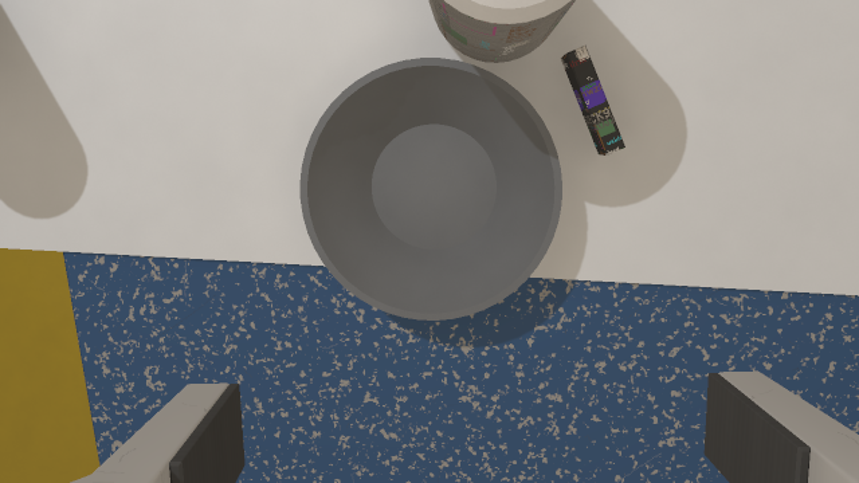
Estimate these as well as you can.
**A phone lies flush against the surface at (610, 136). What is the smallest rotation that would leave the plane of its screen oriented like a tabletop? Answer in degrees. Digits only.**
0

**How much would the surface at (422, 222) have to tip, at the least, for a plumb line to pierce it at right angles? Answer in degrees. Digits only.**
0

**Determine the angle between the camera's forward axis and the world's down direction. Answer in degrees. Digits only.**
10

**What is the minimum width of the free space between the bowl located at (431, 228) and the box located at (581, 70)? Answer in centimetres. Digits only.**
2.8

